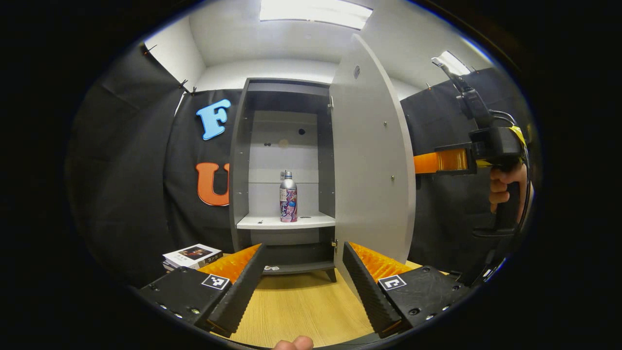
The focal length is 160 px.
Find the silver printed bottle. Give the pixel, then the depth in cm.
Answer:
[288,196], 50.6 cm

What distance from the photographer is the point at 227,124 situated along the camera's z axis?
906 mm

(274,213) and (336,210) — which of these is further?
(274,213)

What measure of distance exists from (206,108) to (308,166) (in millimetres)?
917

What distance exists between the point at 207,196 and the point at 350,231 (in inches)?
31.81

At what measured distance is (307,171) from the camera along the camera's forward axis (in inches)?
30.63

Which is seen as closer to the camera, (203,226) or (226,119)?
(203,226)

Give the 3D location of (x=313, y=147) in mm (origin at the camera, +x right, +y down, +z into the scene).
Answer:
(15, -164, 797)

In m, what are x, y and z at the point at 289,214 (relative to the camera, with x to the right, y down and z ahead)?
(-0.074, 0.151, 0.505)

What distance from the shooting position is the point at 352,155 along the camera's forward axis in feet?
1.309

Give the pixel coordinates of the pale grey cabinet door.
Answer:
(372, 160)

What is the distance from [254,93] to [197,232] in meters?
0.922

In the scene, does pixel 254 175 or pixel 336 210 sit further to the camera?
pixel 254 175

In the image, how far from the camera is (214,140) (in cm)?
85.8

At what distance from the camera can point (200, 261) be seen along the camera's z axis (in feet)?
1.362

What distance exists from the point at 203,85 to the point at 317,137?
132.2 cm

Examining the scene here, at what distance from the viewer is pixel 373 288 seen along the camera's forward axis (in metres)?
0.067

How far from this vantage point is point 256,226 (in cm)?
43.0

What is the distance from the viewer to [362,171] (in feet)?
1.152
